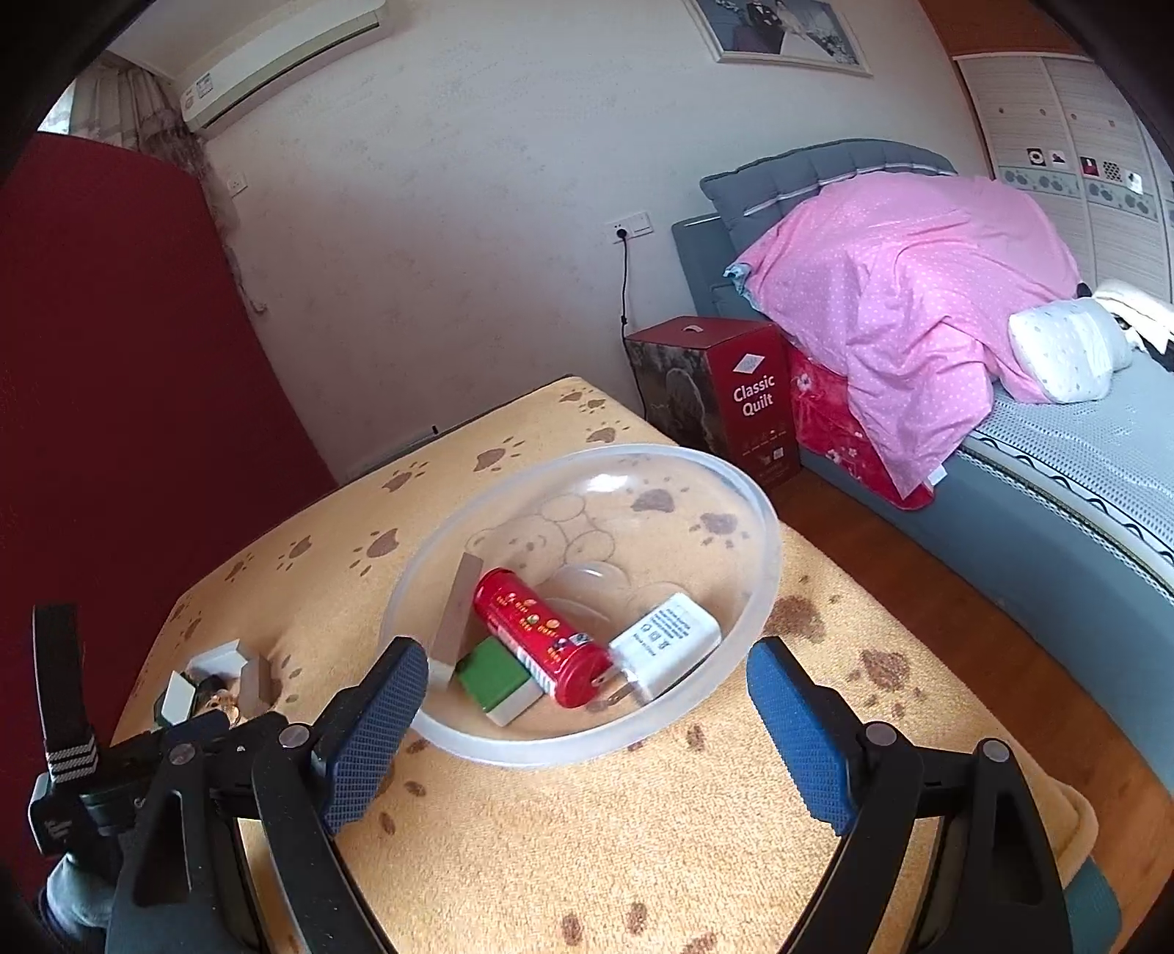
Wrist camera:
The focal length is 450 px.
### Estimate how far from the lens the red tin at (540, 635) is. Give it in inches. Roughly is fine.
8 in or so.

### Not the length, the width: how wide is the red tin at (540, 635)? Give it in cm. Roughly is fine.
Just about 3 cm.

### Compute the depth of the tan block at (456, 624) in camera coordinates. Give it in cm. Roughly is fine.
It's about 23 cm away.

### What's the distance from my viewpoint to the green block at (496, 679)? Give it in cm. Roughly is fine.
Close to 20 cm.

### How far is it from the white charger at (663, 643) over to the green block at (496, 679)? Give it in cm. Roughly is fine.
Looks like 8 cm.

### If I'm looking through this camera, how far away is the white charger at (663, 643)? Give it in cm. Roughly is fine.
Maybe 19 cm.

